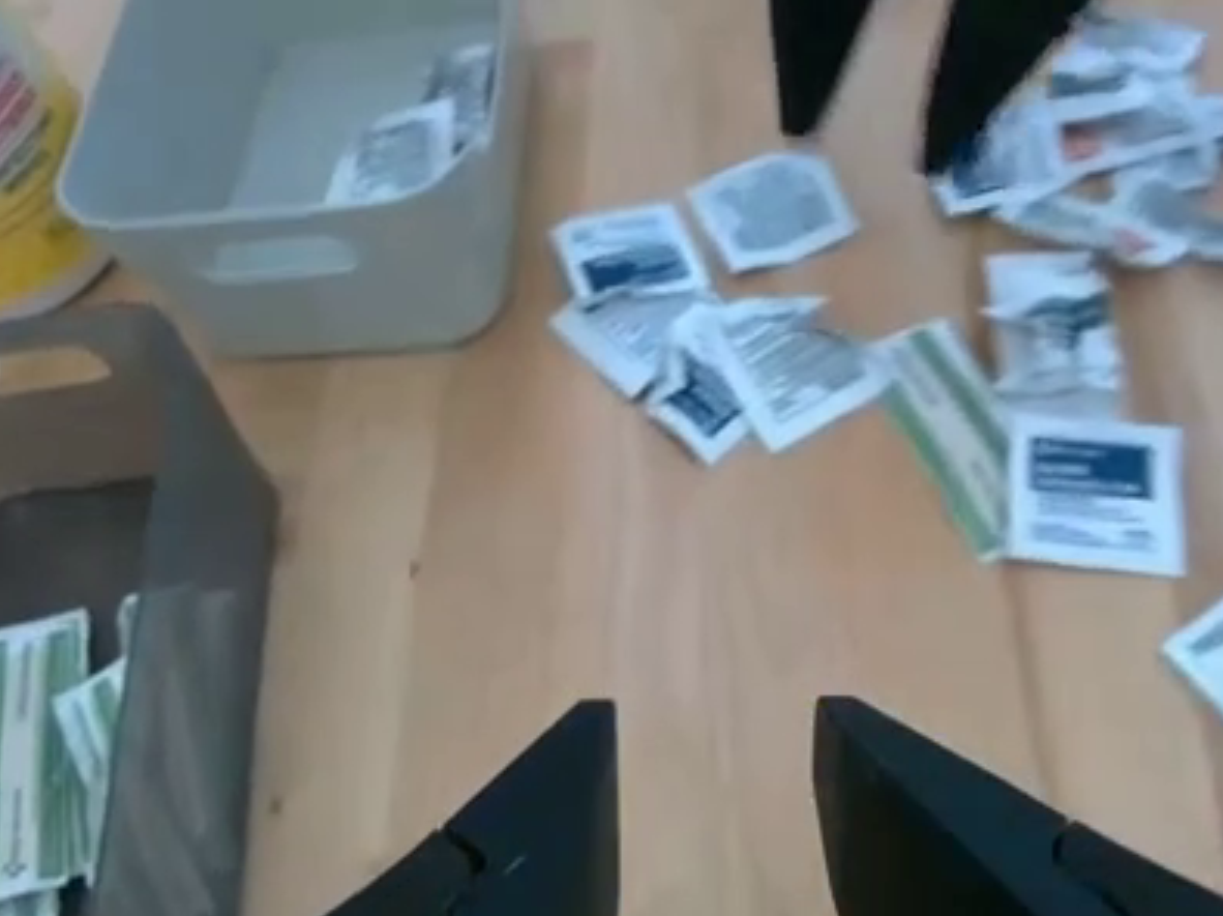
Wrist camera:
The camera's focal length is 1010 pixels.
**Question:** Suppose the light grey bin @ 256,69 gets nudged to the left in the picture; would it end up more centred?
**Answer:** no

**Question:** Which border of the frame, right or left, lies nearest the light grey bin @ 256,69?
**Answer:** left

